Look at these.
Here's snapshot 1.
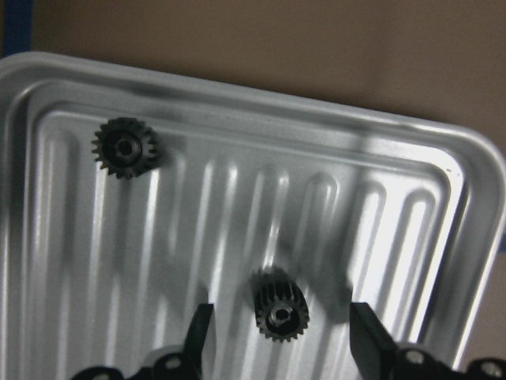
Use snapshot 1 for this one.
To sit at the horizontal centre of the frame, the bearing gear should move right.
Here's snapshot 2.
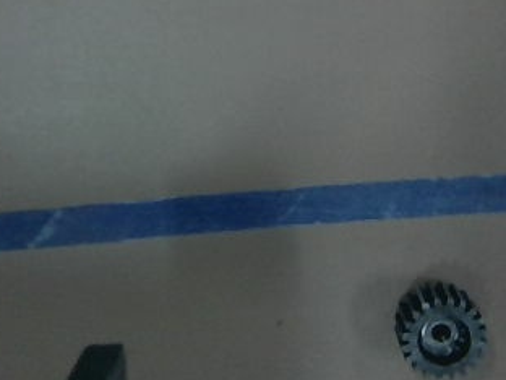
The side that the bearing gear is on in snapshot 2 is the right.
